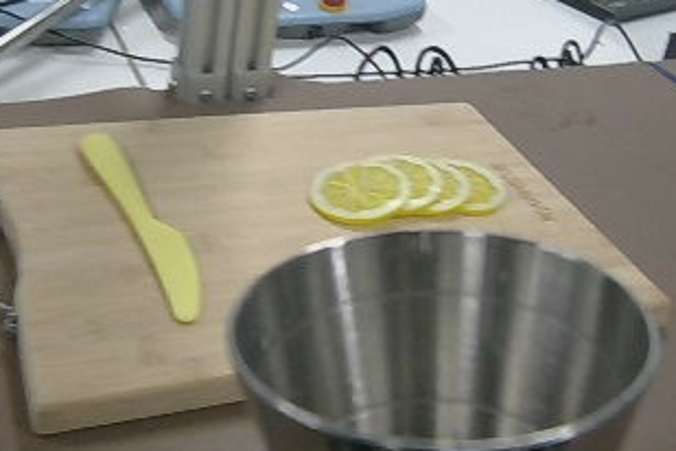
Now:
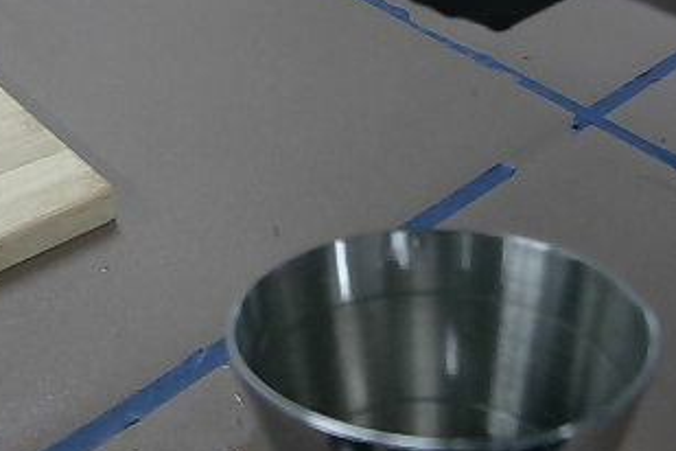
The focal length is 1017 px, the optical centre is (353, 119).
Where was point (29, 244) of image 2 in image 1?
hidden
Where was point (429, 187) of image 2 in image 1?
out of view
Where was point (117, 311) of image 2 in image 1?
[673, 392]
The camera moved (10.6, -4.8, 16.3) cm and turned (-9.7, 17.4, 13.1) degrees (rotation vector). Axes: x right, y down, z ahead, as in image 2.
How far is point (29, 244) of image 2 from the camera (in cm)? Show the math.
Match in image 1: hidden, so can't triangulate
Depth ~ 40.5 cm
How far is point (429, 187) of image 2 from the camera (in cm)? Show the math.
Match in image 1: out of view, so can't triangulate
Depth ~ 47.5 cm
